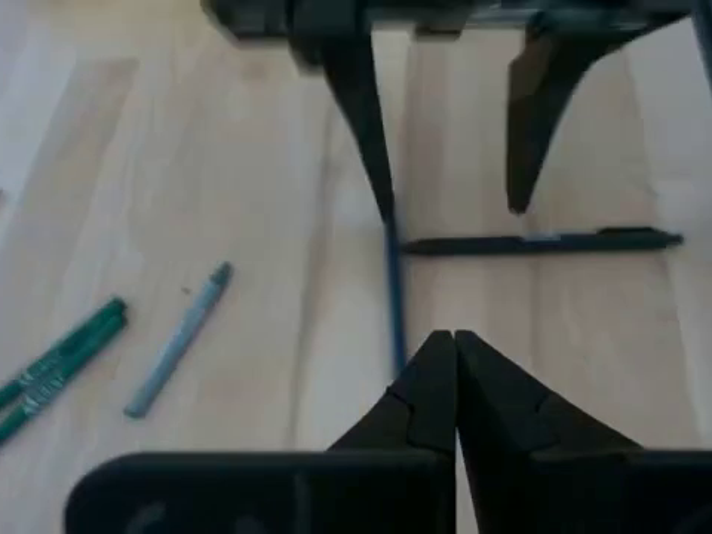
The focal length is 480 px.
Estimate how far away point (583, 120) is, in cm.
28.2
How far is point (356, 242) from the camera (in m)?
0.26
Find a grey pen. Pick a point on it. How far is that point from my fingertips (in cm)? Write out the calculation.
Where the fingertips would meet: at (454, 355), depth ≈ 11.0 cm
Grey pen: at (200, 309), depth ≈ 25.2 cm
Forward = object depth − fingertip depth = 25.2 − 11.0 = 14.2 cm
Right of the fingertips ≈ -12.0 cm
Down from the fingertips ≈ 0.1 cm
Distance = √(forward² + right² + down²) = √(14.2² + (-12.0)² + 0.1²) = 18.6 cm
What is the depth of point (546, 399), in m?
0.07
